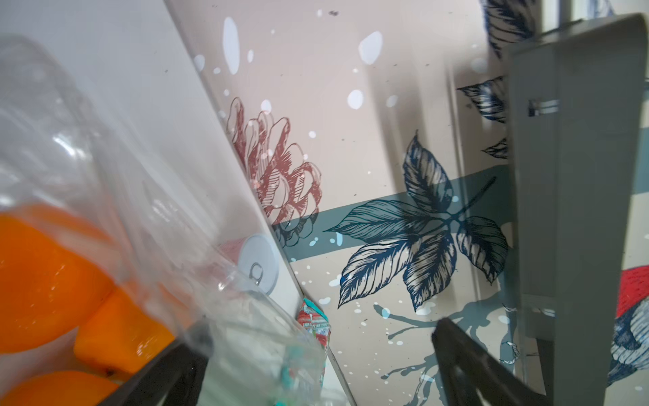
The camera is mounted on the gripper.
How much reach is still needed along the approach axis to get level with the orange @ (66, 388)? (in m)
~0.006 m.

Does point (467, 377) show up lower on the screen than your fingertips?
Yes.

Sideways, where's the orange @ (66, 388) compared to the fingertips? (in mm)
Left 144 mm.

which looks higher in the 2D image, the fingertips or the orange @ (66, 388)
The fingertips.

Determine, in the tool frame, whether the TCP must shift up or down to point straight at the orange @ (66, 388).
Down.

